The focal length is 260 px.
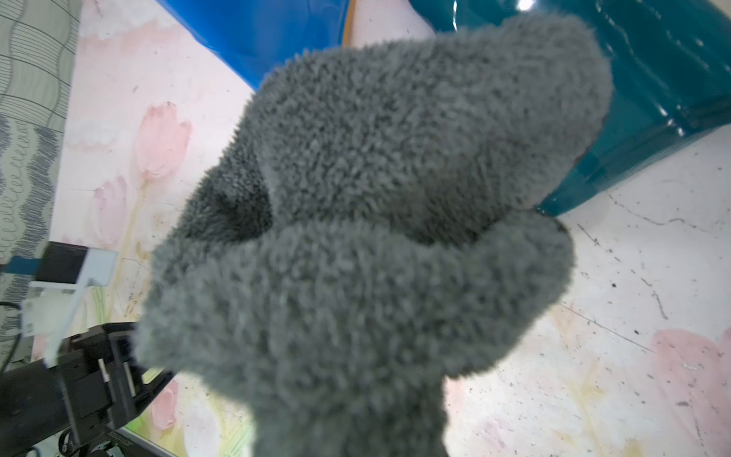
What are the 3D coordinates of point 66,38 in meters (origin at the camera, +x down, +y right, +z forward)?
(-0.321, -0.542, 0.453)

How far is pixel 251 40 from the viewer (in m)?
0.150

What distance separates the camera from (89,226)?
1.308 ft

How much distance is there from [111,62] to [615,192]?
690 mm

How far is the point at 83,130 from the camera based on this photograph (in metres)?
0.423

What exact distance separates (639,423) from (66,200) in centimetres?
76.0

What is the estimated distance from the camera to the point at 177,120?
357 mm

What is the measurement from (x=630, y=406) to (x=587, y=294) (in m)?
0.078

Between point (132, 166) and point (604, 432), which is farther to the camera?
point (132, 166)

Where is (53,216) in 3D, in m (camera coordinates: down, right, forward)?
(-0.019, -0.535, 0.431)

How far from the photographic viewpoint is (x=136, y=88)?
390 millimetres

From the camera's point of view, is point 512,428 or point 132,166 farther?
point 132,166

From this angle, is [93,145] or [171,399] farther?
[93,145]

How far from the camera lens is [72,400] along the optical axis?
18.1cm

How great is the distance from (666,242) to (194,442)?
497mm

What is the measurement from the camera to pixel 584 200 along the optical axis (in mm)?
199

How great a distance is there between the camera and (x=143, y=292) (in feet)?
1.148

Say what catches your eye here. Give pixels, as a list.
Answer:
- teal boot (655, 97)
- grey cloth (374, 237)
